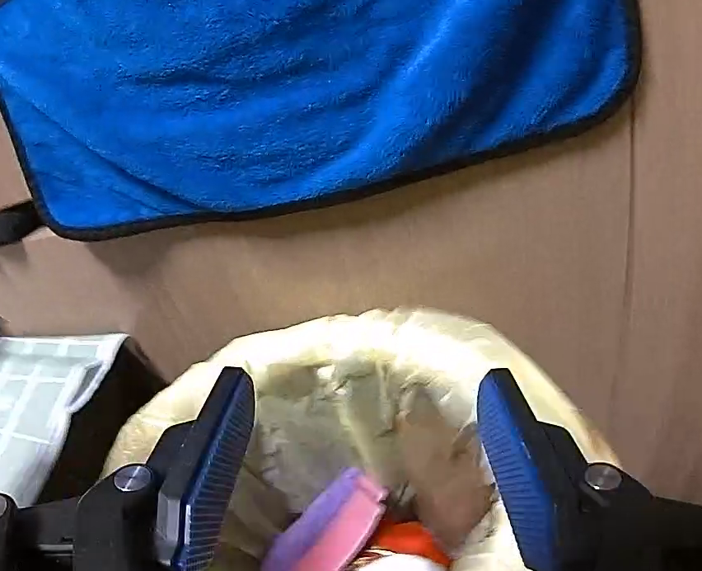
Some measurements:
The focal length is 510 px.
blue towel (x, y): column 315, row 25
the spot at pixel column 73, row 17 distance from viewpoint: 21.5 cm
